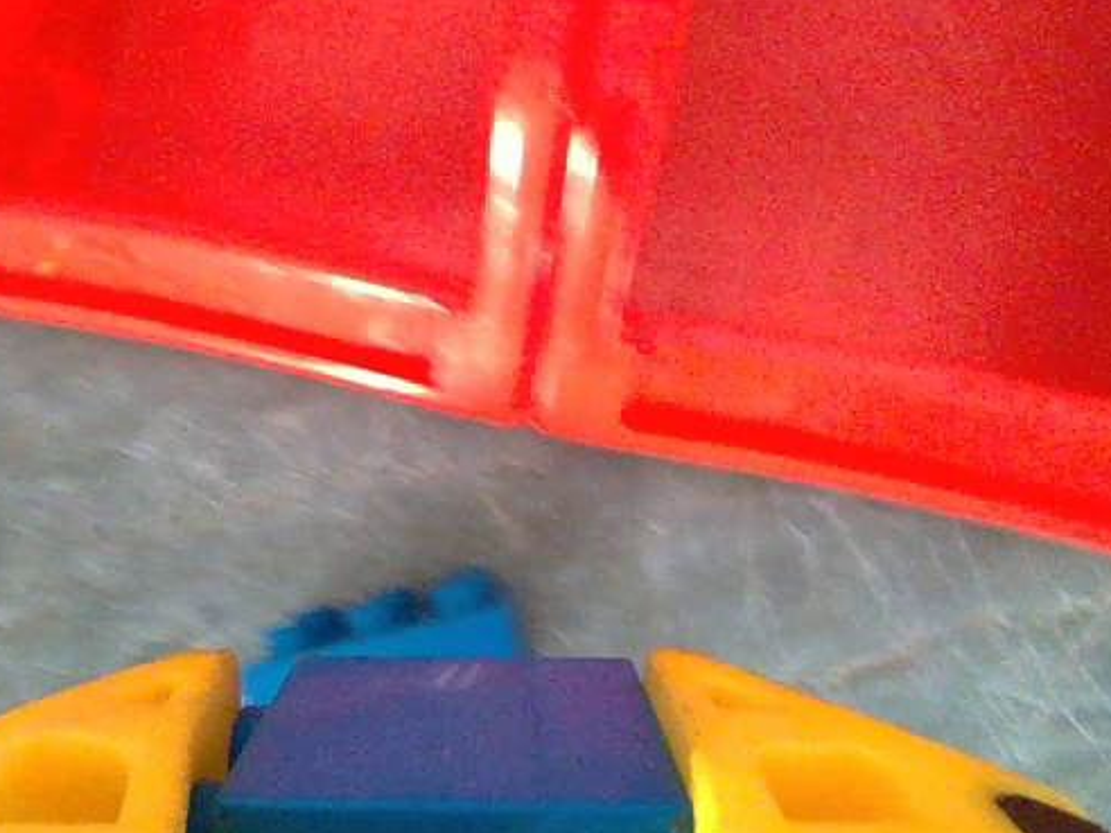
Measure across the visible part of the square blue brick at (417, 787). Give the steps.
True span ≈ 3.6 cm
Endpoints: (224, 787), (680, 787)
Span in the image = 680 − 224 = 456 px
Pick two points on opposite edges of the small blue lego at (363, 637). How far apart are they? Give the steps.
True span ≈ 4.3 cm
Endpoints: (272, 655), (514, 608)
Span in the image = √((514 − 272)² + (655 − 608)²) = 247 px
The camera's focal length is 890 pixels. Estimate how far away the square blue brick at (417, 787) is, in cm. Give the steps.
Depth = focal length × true span / span in the image = 890 × 3.6 / 456 = 7.0 cm
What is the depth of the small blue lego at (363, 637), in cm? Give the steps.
Depth = focal length × true span / span in the image = 890 × 4.3 / 247 = 15.5 cm
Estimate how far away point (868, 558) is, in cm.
17.2
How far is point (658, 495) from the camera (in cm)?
17.8
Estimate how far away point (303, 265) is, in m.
0.144
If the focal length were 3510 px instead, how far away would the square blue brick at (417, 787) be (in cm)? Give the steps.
Depth = focal length × true span / span in the image = 3510 × 3.6 / 456 = 27.7 cm
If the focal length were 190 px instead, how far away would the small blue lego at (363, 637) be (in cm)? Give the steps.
Depth = focal length × true span / span in the image = 190 × 4.3 / 247 = 3.3 cm
